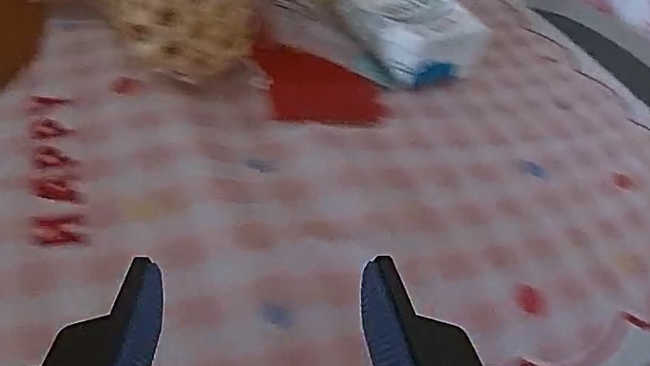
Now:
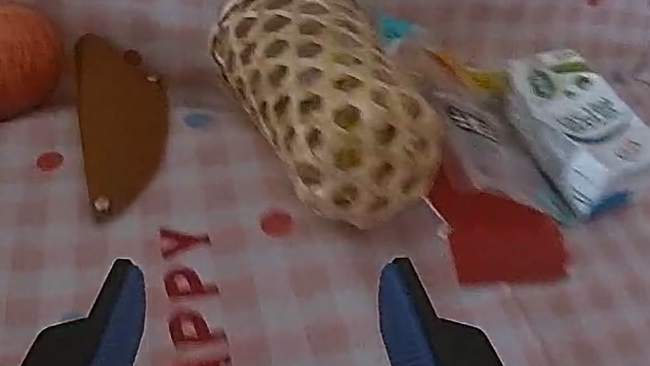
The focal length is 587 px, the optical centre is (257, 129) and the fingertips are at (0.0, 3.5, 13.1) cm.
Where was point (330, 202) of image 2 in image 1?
[160, 57]
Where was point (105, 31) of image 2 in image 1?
out of view
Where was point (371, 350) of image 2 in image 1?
[192, 160]
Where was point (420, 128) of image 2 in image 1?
out of view
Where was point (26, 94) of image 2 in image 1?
out of view
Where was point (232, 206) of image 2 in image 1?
[91, 78]
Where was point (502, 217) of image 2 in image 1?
[317, 74]
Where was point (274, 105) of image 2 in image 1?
out of view
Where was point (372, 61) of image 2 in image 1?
out of view
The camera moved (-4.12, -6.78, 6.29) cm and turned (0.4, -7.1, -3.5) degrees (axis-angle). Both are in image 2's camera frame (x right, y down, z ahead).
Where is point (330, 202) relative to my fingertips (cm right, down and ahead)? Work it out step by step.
In image 1: (160, 57)
Lens distortion: small
Corrected for the turn = (160, 57) rotated by (-0.4, 7.1, 3.5) degrees = (238, 59)
Disparity in y = 59 - 202 = -143 px
Pixels from centre = 59 - 129 = -70 px
Depth = (focal length · move down - pixels from centre · move ahead) / disparity = (587 · (-6.78) - (-70) · 6.29) / (-143) = (-3979.86 - (-440.3)) / (-143) = -3539.56 / (-143) = 24.8 cm
Right of the camera = (x - centre x) · depth / focal length = (330 - 257) · 24.8 / 587 = 3.1 cm
Down from the camera = (y - centre y) · depth / focal length = (202 - 129) · 24.8 / 587 = 3.1 cm
Offset = (right, down, depth) - fingertips = (3.1, 3.1, 24.8) - (0.0, 3.5, 13.1) = (3.1, -0.4, 11.7) cm
Between the fingers? no
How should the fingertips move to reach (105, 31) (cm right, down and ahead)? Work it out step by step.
In image 1: out of view, so can't triangulate
Depth ≈ 35.6 cm
Right of the camera ≈ -9.5 cm
Down from the camera ≈ -6.1 cm
Offset = (right, down, depth) - fingertips = (-9.5, -6.1, 35.6) - (0.0, 3.5, 13.1) = (-9.5, -9.6, 22.5) cm
Between the fingers? no
